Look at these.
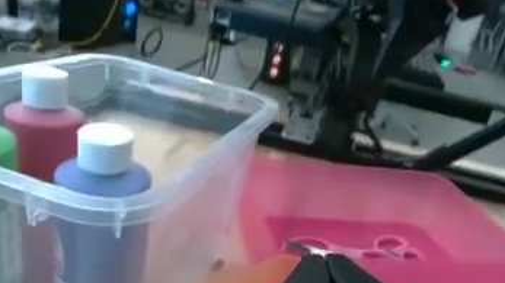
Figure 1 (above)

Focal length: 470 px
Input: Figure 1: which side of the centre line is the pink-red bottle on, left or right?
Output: left
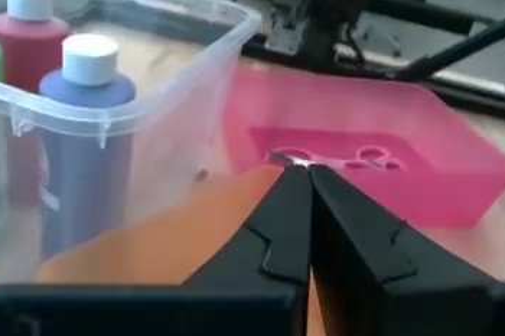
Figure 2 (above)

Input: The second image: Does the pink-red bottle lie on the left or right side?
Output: left
